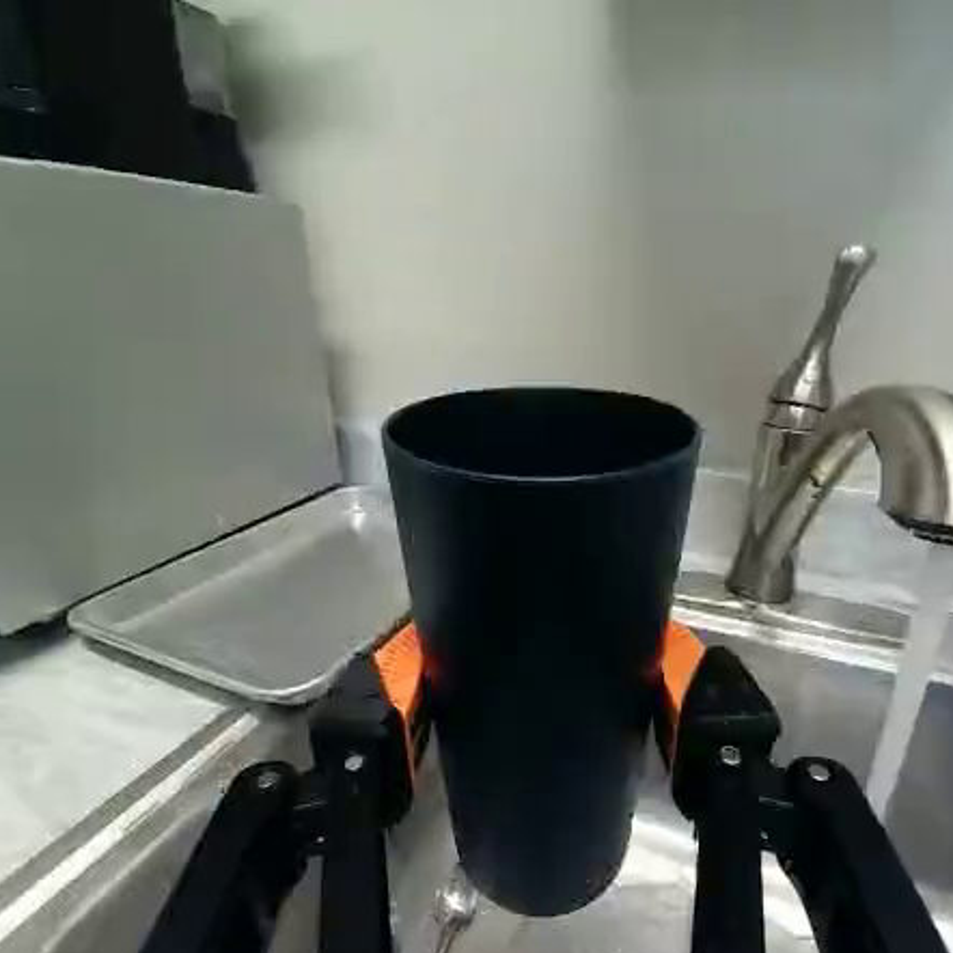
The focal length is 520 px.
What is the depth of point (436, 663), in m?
0.125
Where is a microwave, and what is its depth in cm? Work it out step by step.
Position in the image: (78, 393)
Opposite edges: (84, 167), (84, 598)
Span in the image = 598 - 167 = 431 px
Actual span ≈ 30.3 cm
Distance from the camera = focal length · actual span / span in the image = 520 · 30.3 / 431 = 36.6 cm
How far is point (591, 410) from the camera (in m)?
0.164
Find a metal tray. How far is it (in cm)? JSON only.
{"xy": [261, 613], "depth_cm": 42.9}
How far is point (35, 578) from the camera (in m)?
0.357
